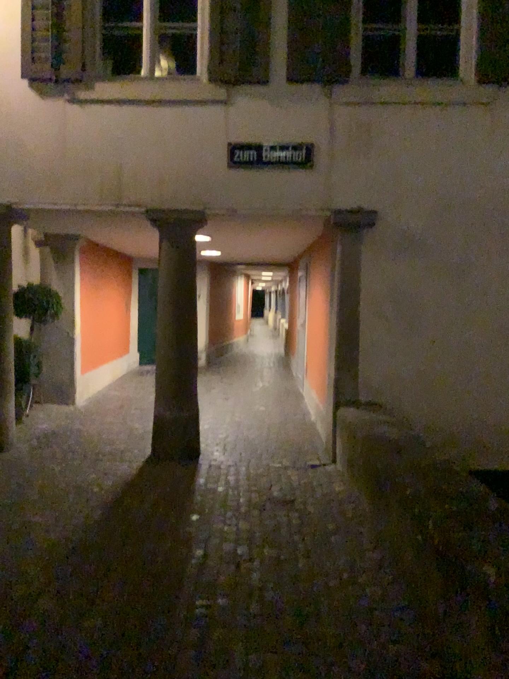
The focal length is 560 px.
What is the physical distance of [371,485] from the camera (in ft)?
11.5

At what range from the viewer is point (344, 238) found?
4922 mm

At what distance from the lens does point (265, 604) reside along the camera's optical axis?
9.27 feet

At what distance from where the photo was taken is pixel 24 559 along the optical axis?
3.15 m

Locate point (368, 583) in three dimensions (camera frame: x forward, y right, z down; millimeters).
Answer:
(3062, 630, 1375)

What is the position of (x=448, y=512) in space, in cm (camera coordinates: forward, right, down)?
(261, 91, 84)

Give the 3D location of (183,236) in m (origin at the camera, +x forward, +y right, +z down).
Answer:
(4.96, -0.62, -0.85)

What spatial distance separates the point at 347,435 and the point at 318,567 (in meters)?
1.58

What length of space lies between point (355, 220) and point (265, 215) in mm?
796

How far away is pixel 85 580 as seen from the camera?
9.81 feet

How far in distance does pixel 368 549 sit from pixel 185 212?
310 centimetres

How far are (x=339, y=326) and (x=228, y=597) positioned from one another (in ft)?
8.80

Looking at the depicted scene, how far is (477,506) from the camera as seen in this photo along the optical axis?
2555 mm

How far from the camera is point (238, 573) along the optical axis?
3131mm

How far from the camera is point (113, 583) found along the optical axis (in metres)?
2.96

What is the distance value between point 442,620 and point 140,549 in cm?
177

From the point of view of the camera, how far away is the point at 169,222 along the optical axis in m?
4.94
